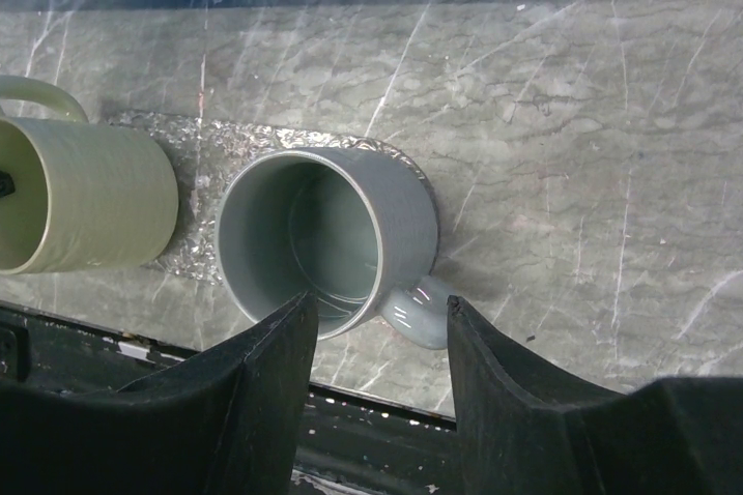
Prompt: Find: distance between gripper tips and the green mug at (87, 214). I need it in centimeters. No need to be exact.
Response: 21

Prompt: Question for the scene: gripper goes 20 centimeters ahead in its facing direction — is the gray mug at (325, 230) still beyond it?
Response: nope

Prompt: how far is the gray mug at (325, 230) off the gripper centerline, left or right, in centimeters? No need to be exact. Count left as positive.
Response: 4

